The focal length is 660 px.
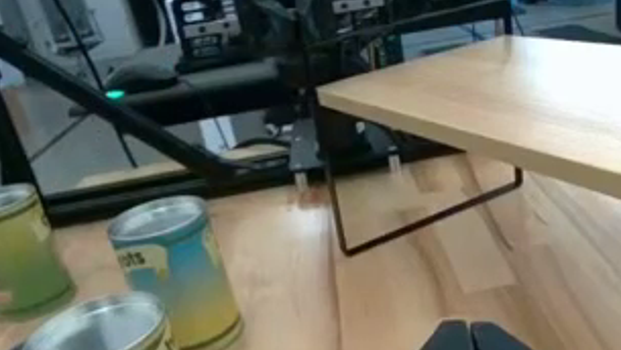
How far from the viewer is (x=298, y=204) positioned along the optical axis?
2.297 feet

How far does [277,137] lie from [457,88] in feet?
1.523

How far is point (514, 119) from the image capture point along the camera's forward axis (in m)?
0.356

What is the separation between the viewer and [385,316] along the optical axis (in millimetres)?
458

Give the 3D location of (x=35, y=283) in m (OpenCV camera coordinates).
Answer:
(-0.229, 0.094, 0.588)

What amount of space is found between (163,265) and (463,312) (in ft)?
0.667

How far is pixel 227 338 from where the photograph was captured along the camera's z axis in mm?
474

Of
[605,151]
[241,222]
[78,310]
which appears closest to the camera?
[605,151]

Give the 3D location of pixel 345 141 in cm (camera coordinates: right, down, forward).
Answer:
(4.2, -3.7, 75.5)

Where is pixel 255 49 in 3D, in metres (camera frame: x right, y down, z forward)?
(-0.041, -0.100, 0.556)

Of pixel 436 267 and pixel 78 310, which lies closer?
pixel 78 310

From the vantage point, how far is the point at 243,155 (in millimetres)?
880

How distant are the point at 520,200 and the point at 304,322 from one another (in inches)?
9.90

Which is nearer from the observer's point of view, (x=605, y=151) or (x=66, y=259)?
(x=605, y=151)

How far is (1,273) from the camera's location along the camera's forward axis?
0.571 m

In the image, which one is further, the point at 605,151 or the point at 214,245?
the point at 214,245

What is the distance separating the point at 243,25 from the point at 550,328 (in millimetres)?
337

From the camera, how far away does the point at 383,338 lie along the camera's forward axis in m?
0.433

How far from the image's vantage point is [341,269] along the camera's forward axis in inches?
21.25

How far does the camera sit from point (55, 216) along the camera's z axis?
787 mm

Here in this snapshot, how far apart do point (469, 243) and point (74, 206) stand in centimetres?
47.1

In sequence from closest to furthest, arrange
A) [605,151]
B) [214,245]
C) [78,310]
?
[605,151], [78,310], [214,245]

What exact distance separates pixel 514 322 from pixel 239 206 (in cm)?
37.9
